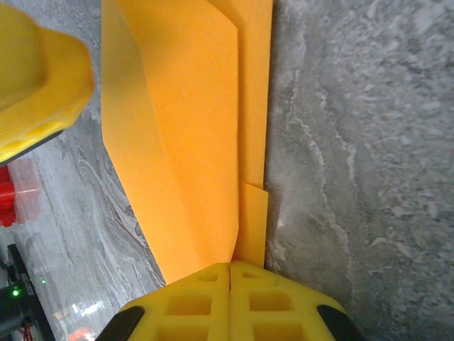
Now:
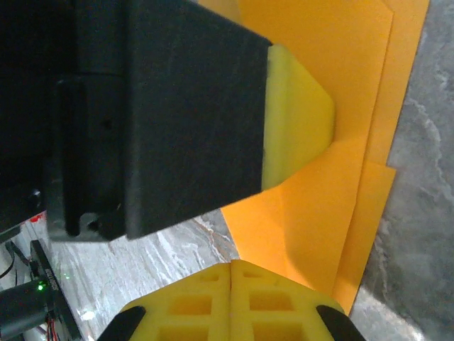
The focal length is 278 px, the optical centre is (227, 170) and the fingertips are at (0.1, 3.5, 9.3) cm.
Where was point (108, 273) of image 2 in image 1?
[69, 281]
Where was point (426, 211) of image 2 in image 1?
[316, 239]
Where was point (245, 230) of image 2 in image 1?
[164, 248]
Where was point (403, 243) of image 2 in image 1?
[298, 271]
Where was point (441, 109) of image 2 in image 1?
[323, 130]
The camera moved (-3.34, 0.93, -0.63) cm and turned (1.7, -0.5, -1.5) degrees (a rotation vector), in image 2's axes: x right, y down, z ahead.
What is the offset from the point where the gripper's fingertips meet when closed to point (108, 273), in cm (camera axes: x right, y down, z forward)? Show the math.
Match in image 1: (69, 281)
Lens distortion: small
Without the rotation = (69, 281) rotated by (-1.7, 0.5, 1.5) degrees = (67, 286)
Shift in x = 67 - 108 = -41 px
Pixels from centre = 67 - 227 = -160 px
Depth = (focal length * move right - pixels from centre * move ahead) / shift = (278 * (-3.34) - (-160) * (-0.63)) / (-41) = (-928.52 - 100.8) / (-41) = -1029.32 / (-41) = 25.1 cm
Right of the camera ≈ -10.9 cm
Down from the camera ≈ 9.3 cm
Offset = (right, down, depth) - fingertips = (-10.9, 9.3, 25.1) - (0.1, 3.5, 9.3) = (-11.0, 5.8, 15.8) cm
Between the fingers? no
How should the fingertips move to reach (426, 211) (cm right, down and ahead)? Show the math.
Match in image 1: (316, 239)
Lens distortion: small
Without the rotation = (316, 239) rotated by (-1.7, 0.5, 1.5) degrees = (317, 250)
Shift in x = 317 - 426 = -109 px
Pixels from centre = 317 - 227 = 90 px
Depth = (focal length * move right - pixels from centre * move ahead) / shift = (278 * (-3.34) - 90 * (-0.63)) / (-109) = (-928.52 - (-56.7)) / (-109) = -871.82 / (-109) = 8.0 cm
Right of the camera = (x - centre x) * depth / focal length = (426 - 227) * 8.0 / 278 = 5.7 cm
Down from the camera = (y - centre y) * depth / focal length = (211 - 170) * 8.0 / 278 = 1.2 cm
Offset = (right, down, depth) - fingertips = (5.7, 1.2, 8.0) - (0.1, 3.5, 9.3) = (5.6, -2.3, -1.3) cm
Between the fingers? no
